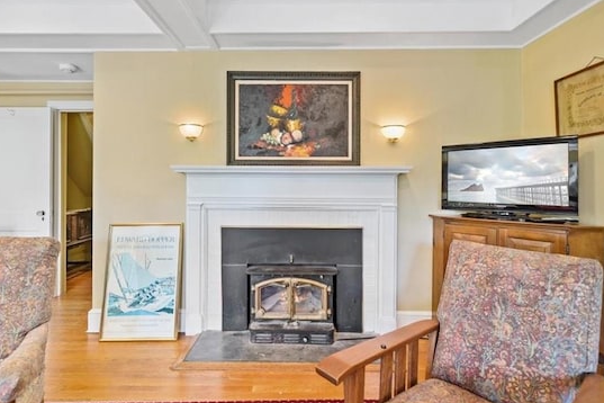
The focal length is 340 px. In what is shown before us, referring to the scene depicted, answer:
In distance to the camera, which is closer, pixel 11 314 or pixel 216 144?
pixel 11 314

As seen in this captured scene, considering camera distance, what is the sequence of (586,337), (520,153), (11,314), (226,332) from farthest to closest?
(226,332) → (520,153) → (11,314) → (586,337)

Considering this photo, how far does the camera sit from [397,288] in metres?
3.13

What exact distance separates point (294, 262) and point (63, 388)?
72.7 inches

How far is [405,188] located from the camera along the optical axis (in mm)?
3121

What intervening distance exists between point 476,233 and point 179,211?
2.47 m

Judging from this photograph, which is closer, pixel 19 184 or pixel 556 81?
pixel 556 81

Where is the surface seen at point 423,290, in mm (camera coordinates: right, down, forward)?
(1098, 810, 3138)

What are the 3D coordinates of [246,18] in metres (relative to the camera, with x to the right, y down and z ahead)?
(-0.45, -1.47, 2.76)

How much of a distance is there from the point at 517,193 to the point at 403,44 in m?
1.56

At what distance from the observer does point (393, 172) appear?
9.68 feet

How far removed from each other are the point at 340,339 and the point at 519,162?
1.94 m

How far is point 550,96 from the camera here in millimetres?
2816

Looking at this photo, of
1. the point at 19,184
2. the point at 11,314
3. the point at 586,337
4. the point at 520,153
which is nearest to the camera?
the point at 586,337

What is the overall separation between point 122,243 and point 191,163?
3.11 ft

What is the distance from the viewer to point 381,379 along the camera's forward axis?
1451 mm

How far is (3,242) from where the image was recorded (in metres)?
1.68

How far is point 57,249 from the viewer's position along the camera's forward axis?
176 centimetres

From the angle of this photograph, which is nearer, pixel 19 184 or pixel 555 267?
pixel 555 267

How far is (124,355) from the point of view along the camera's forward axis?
2.67m

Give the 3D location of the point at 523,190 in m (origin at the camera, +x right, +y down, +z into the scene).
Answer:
(1.56, -0.08, 2.47)

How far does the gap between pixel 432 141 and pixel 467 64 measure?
2.44 feet

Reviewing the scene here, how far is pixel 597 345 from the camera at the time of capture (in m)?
1.30
